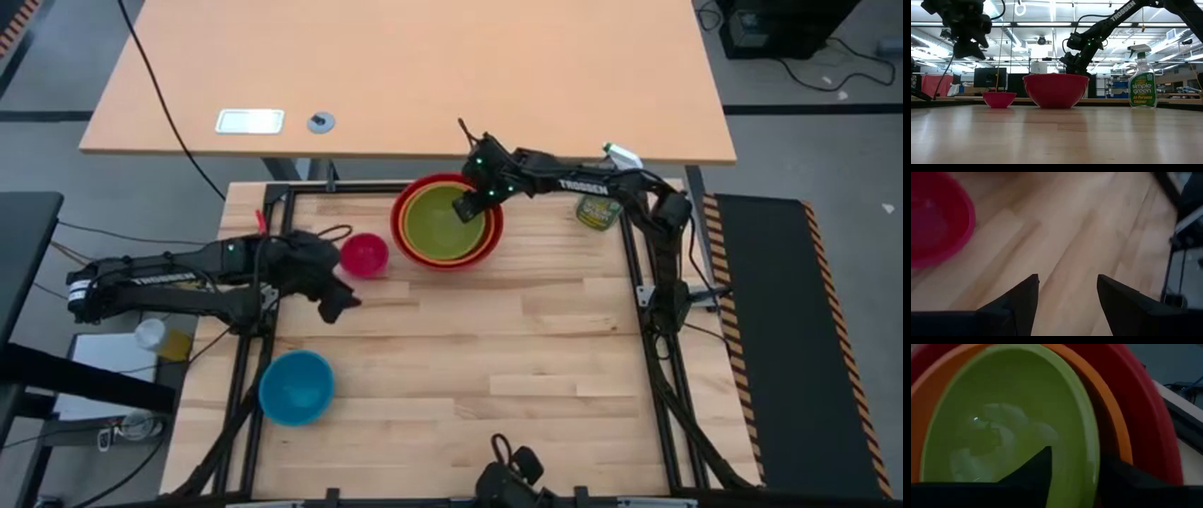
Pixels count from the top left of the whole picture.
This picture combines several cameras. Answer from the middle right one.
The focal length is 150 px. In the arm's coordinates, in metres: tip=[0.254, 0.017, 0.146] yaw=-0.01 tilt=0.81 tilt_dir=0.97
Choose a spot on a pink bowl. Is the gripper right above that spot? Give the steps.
Pink bowl: at (933, 217)
Going straight down, the gripper lands at: (1017, 291)
Gap right in the image ≈ -0.123 m
Gap up in the image ≈ 0.093 m
Image right, in the arm's axes = (cos(yaw), sin(yaw)) = (cos(-0.01), sin(-0.01)) = (1.000, -0.010)
Image up, in the arm's axes = (-sin(yaw), cos(yaw)) = (0.010, 1.000)
Move = gap right * image right + gap up * image up = -0.123 * (1.000, -0.010) + 0.093 * (0.010, 1.000) = (-0.122, 0.094) m
New position = tip + move = (0.254, 0.017) + (-0.122, 0.094) = (0.132, 0.111) m
Distance to move = sqrt((-0.122)^2 + 0.094^2) = 0.154 m
Lined up (within 0.02 m)? 0.154 >= 0.02, so no
